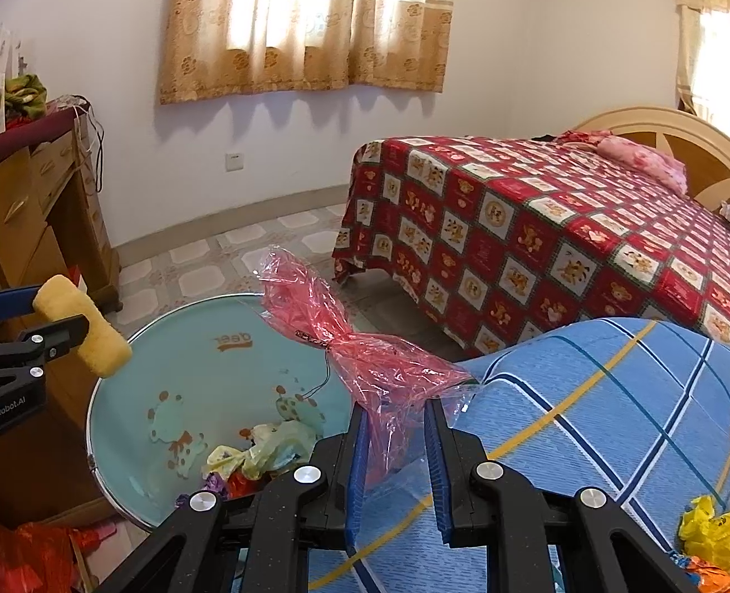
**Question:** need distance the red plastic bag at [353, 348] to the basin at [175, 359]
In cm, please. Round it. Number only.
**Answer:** 24

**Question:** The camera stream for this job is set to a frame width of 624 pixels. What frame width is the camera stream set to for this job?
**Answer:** The frame width is set to 624 pixels.

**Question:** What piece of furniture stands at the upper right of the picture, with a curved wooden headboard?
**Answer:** It is a bed.

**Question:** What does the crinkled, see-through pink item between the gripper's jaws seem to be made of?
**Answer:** It seems to be made of thin plastic.

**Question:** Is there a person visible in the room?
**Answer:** No, nobody is visible.

